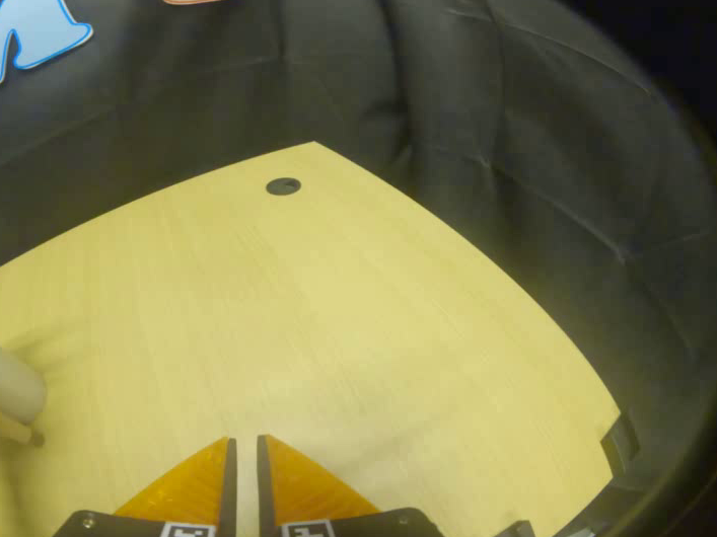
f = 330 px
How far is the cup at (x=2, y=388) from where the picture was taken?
Roughly 13.7 centimetres
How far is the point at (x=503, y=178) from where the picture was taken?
Roughly 52.4 centimetres
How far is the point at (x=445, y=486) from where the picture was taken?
Roughly 19.9 centimetres
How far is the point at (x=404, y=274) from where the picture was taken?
Roughly 36.2 centimetres
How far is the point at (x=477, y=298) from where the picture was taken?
Roughly 34.3 centimetres
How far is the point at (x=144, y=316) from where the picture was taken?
Roughly 29.5 centimetres
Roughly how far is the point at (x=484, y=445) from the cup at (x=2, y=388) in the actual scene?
Roughly 44.5 centimetres
